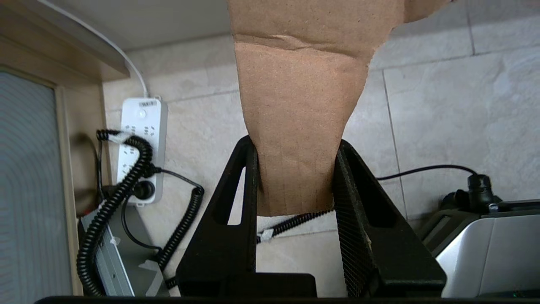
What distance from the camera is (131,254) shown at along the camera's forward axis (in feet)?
1.74

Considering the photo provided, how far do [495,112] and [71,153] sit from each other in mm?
880

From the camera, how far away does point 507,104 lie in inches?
22.98

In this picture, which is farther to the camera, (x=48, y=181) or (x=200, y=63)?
(x=200, y=63)

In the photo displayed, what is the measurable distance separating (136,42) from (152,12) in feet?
0.39

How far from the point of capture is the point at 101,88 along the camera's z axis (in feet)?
2.10

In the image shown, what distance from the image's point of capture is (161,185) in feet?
2.03

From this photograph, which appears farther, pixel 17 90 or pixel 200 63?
pixel 200 63

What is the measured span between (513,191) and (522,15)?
37.6 centimetres

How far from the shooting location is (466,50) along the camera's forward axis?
0.59 meters

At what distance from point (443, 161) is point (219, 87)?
0.52 m

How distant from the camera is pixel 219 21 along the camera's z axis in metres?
0.56

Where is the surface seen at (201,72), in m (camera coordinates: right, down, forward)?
(-0.154, -0.188, 0.630)

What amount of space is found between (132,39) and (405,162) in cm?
63.6

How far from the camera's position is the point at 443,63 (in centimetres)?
59.6

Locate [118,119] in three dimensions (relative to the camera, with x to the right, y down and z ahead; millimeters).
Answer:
(-347, -83, 636)

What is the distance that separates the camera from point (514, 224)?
33.0cm

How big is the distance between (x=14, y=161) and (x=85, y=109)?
18.1 centimetres

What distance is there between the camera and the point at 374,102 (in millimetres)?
602

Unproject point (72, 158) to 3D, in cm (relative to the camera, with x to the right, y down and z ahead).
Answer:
(-38.8, 0.8, 54.2)
